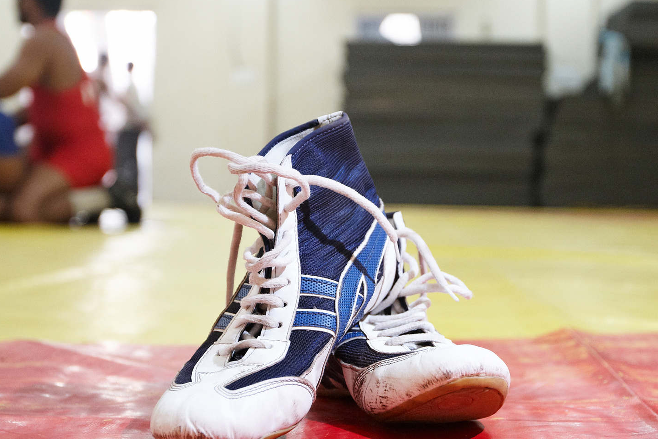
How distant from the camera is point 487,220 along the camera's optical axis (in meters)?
4.24

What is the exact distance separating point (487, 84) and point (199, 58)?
2930mm

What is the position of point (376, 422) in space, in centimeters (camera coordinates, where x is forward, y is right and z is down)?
(72, 5, 20)

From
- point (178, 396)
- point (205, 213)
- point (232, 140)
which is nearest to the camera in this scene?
point (178, 396)

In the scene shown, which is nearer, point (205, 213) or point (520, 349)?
point (520, 349)

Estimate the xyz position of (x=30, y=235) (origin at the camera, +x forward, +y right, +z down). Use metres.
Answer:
(2.93, -1.16, 0.06)

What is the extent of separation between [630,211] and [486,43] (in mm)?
1910

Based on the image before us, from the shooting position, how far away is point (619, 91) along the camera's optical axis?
20.3ft

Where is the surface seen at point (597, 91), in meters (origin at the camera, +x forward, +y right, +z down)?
(6.31, 2.38, -1.13)

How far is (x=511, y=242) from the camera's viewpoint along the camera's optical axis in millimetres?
2846

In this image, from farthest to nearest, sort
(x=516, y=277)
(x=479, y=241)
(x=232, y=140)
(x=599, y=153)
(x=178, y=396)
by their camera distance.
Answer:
(x=232, y=140) → (x=599, y=153) → (x=479, y=241) → (x=516, y=277) → (x=178, y=396)

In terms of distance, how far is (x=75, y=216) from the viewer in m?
3.46

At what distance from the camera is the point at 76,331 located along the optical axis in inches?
47.5

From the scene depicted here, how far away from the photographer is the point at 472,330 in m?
1.20

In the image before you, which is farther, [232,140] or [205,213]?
[232,140]

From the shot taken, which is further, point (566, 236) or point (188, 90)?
point (188, 90)

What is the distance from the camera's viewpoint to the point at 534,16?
7.04 metres

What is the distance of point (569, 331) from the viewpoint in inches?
44.5

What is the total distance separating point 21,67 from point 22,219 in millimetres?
684

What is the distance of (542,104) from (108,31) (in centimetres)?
465

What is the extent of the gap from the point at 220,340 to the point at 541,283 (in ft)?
4.08

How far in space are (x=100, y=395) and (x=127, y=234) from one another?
2.33 m

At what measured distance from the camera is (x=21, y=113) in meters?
3.61
